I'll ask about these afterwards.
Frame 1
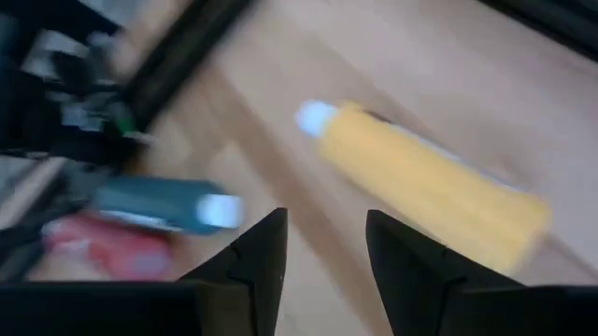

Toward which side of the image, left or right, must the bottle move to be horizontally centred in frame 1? Left
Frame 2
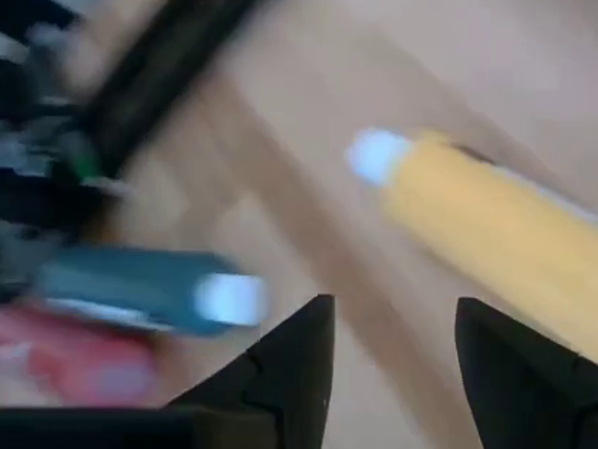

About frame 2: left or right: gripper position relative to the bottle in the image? Left
